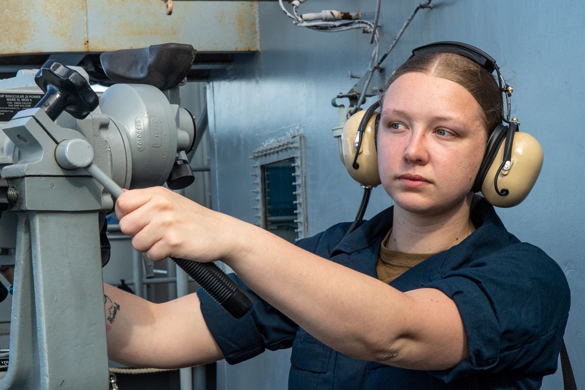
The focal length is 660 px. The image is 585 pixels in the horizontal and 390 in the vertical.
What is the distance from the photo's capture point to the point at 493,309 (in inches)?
38.9

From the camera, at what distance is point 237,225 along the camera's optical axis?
0.82m

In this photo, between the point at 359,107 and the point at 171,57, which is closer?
the point at 171,57

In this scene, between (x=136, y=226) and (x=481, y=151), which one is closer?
(x=136, y=226)

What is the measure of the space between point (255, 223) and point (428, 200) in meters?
2.31

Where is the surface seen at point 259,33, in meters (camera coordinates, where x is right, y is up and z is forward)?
(-0.17, 0.82, 3.32)

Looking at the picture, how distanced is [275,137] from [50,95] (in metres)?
2.33

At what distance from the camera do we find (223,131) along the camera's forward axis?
13.1 feet

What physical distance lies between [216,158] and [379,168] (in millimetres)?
3035

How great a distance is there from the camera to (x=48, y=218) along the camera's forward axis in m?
0.81

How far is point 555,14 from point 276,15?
71.1 inches

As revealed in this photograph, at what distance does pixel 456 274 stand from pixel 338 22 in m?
1.35

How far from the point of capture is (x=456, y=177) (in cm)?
115

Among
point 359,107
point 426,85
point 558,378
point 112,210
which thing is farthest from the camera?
point 359,107

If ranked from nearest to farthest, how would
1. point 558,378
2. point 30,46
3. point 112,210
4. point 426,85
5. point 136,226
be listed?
point 136,226, point 112,210, point 426,85, point 558,378, point 30,46

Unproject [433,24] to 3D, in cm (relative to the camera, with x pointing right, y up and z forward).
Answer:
(40, 48, 184)

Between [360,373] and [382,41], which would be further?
[382,41]

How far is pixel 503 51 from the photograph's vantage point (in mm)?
1586

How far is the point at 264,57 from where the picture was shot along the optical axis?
3275mm

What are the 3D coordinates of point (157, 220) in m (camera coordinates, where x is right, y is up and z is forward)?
(-0.15, -0.03, 0.75)

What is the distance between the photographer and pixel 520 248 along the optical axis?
3.66 ft

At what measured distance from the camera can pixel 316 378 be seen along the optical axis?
122 cm

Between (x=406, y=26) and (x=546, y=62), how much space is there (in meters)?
0.52
